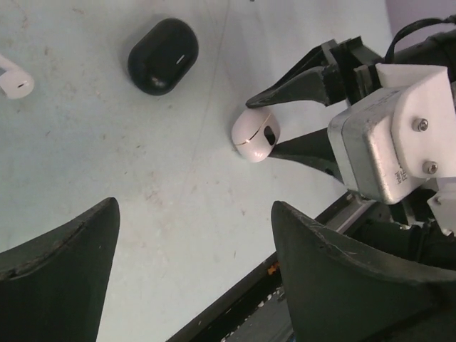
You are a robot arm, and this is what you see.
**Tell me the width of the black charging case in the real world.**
3.8 cm

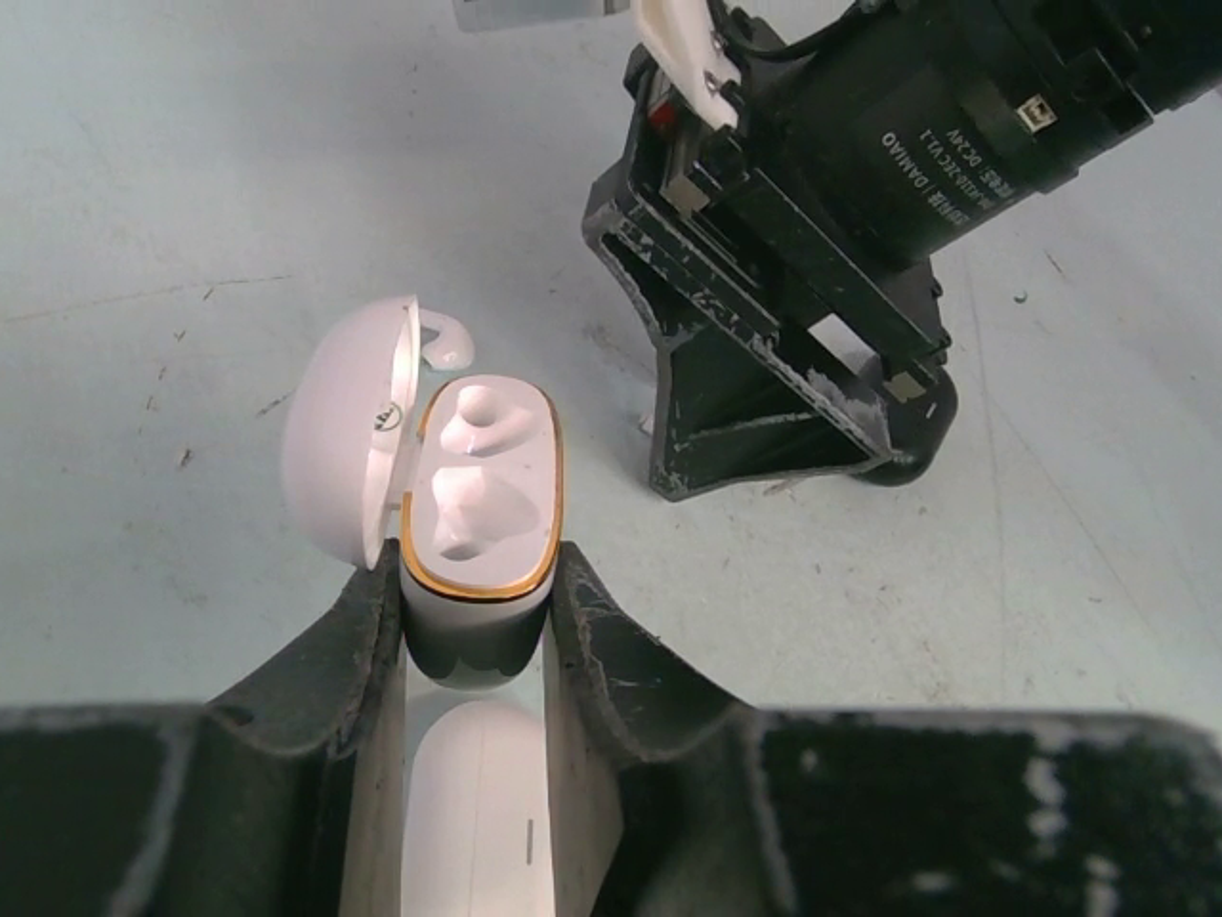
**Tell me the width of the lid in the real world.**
1.6 cm

